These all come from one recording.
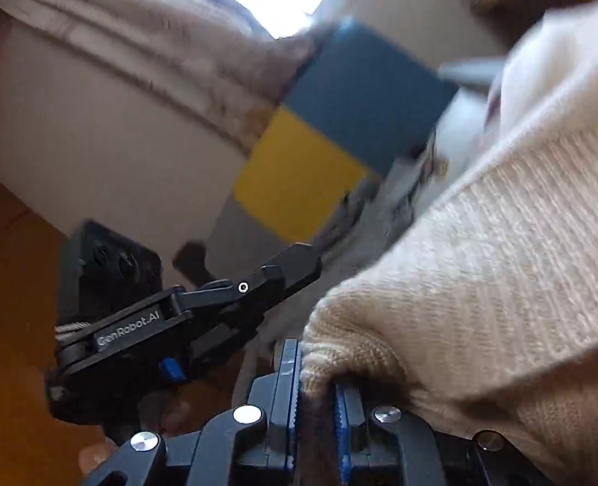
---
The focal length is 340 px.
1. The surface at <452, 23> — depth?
92.3 cm
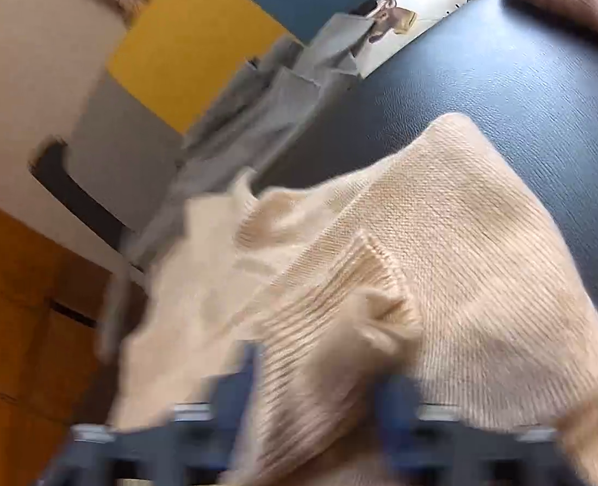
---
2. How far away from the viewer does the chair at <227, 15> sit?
64.8 cm
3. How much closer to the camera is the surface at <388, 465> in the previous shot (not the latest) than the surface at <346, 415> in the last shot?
3.4 cm
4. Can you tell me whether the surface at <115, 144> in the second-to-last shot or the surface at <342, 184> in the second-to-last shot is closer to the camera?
The surface at <342, 184> in the second-to-last shot
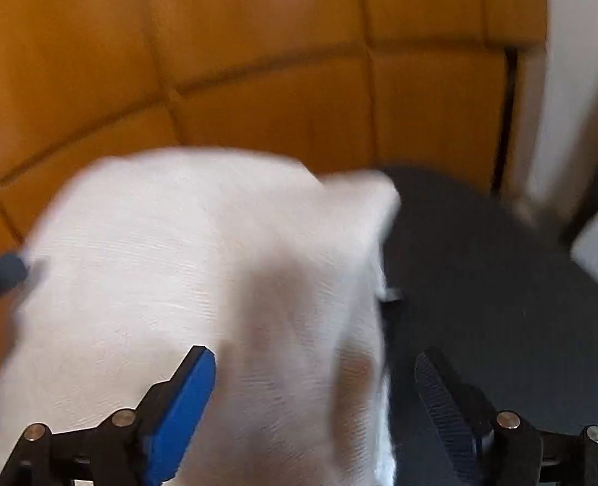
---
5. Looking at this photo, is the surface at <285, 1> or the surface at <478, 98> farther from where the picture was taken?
The surface at <478, 98>
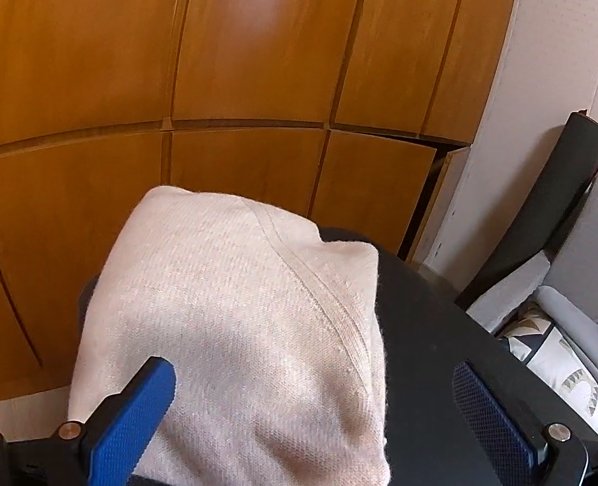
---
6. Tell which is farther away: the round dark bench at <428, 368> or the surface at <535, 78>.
The surface at <535, 78>
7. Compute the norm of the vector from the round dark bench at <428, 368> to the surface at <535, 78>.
108.1 cm
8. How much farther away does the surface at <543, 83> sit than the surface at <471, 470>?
54.3 cm
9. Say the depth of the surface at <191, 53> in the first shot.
98.2 cm
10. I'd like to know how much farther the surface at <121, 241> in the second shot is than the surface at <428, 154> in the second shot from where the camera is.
91.9 cm
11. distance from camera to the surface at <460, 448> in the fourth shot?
30.9 cm
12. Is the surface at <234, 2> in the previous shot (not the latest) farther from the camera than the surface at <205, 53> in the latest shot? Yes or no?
No
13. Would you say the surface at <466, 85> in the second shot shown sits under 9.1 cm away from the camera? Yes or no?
No
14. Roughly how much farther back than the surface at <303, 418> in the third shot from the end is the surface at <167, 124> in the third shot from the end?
69.5 cm
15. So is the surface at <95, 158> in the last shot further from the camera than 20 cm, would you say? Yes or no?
Yes
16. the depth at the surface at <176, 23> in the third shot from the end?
65.6 cm
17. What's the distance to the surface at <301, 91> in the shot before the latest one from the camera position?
47.9 cm
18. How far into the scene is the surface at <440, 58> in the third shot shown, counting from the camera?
52.1 cm
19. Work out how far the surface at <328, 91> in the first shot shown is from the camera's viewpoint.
95.0 cm
